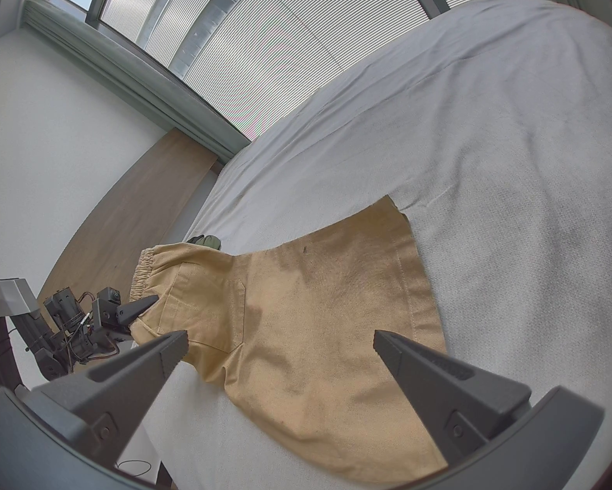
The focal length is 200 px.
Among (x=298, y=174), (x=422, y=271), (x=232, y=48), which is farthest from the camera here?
(x=232, y=48)

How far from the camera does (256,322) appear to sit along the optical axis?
27.0 centimetres

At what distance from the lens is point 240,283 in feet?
1.05

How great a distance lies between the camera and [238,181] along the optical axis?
789mm

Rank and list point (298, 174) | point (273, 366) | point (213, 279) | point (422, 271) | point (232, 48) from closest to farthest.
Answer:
point (422, 271)
point (273, 366)
point (213, 279)
point (298, 174)
point (232, 48)

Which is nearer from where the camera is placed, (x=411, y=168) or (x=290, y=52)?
(x=411, y=168)

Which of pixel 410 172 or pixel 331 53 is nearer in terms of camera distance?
pixel 410 172

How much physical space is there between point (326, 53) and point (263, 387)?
1.33 metres

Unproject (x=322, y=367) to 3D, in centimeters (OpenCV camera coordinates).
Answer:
(2.0, 12.4, 18.9)

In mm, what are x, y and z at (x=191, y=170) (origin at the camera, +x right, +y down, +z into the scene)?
(-725, -478, 1109)

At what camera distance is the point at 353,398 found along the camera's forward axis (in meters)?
0.15

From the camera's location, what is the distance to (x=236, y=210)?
0.60 m

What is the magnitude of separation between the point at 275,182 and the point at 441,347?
1.576 ft

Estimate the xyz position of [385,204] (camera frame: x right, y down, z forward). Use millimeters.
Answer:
(84, -41, 204)

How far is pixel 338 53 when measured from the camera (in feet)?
2.63

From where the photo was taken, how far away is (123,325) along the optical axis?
210mm

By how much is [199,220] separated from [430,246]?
3.135ft

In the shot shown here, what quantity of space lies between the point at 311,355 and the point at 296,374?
2.7 centimetres

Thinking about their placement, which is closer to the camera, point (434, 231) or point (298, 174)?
point (434, 231)

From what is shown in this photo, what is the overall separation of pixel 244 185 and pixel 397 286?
2.122 ft

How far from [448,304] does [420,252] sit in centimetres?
5.7

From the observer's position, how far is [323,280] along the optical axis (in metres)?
0.25

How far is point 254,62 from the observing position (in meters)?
0.85
